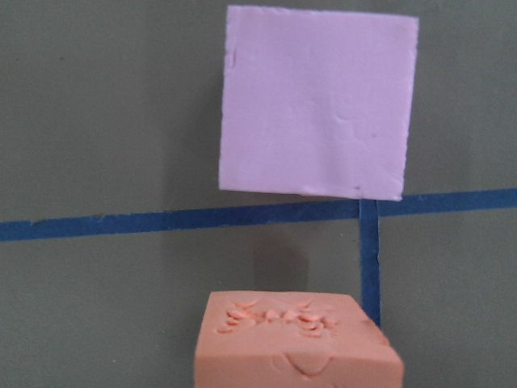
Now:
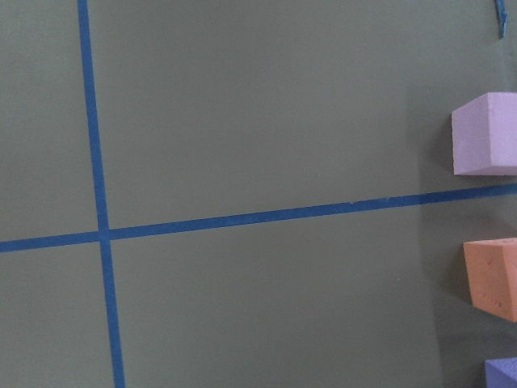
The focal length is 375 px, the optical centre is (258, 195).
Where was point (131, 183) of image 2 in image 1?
out of view
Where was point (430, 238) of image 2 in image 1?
[178, 292]
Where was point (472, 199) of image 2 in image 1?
[259, 224]
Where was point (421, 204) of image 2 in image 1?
[164, 231]
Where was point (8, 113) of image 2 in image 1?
out of view
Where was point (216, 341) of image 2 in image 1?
out of view
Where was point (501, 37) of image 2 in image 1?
out of view
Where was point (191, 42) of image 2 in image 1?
out of view
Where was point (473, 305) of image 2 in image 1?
out of view
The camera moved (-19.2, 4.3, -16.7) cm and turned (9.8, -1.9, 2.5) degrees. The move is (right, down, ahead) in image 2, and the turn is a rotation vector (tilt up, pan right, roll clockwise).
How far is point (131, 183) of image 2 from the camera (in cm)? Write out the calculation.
Same point in image 1: out of view, so can't triangulate
Depth ≈ 35.6 cm
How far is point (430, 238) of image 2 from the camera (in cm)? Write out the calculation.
Same point in image 1: (178, 292)
Lens distortion: small
Without the rotation = (178, 292) rotated by (-9.8, 1.9, -2.5) degrees = (192, 367)
Parallax in x = 192 - 430 = -238 px
Pixels from centre = 192 - 258 = -66 px
Depth = (focal length * move right - pixels from centre * move ahead) / parallax = (375 * (-19.2) - (-66) * (-16.7)) / (-238) = (-7200 - 1102.2) / (-238) = -8302.2 / (-238) = 34.9 cm
